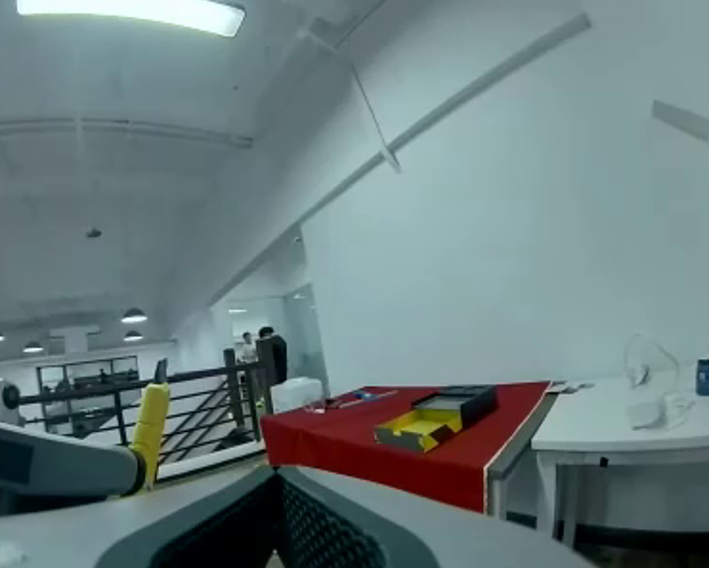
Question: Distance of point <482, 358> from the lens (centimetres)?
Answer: Its depth is about 140.2 centimetres.

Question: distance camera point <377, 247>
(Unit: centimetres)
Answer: Close to 192.7 centimetres.

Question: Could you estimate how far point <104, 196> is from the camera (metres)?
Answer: Roughly 3.071 metres from the viewpoint.

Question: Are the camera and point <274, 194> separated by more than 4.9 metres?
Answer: Nope

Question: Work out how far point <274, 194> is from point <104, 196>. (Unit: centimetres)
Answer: ~267.0 centimetres

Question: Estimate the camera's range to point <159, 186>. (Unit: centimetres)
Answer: About 346.6 centimetres from the camera.

